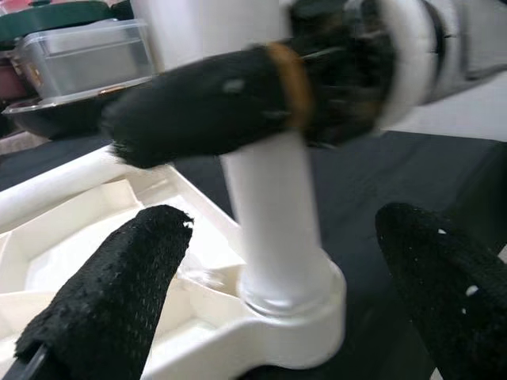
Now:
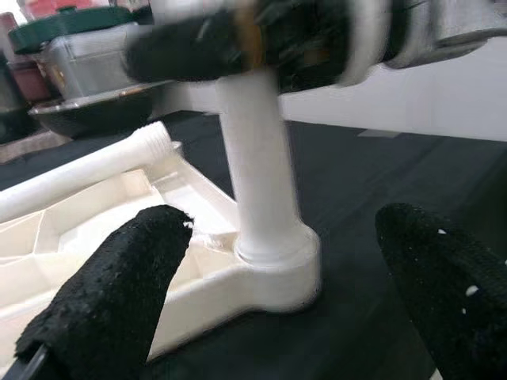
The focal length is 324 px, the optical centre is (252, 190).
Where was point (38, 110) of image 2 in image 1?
[13, 110]
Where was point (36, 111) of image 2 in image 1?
[11, 111]
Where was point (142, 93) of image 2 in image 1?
[124, 91]
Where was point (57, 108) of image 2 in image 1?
[33, 108]
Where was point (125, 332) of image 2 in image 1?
on the gripper
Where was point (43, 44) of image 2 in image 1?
[16, 40]
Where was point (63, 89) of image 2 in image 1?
[39, 87]
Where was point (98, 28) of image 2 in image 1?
[75, 23]
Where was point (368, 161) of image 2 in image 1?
[356, 162]
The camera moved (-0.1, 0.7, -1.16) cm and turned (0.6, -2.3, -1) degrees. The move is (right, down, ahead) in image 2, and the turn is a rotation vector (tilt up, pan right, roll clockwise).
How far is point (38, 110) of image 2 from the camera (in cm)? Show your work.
In image 1: (13, 110)
Lens distortion: small
Without the rotation = (13, 110) rotated by (-0.6, 2.3, 1) degrees = (34, 112)
Shift in x = 34 - 38 = -4 px, too small to triangulate
Depth by eye ~ 80.1 cm
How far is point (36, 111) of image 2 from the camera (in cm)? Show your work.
In image 1: (11, 111)
Lens distortion: small
Without the rotation = (11, 111) rotated by (-0.6, 2.3, 1) degrees = (33, 113)
Shift in x = 33 - 36 = -3 px, too small to triangulate
Depth by eye ~ 80.2 cm
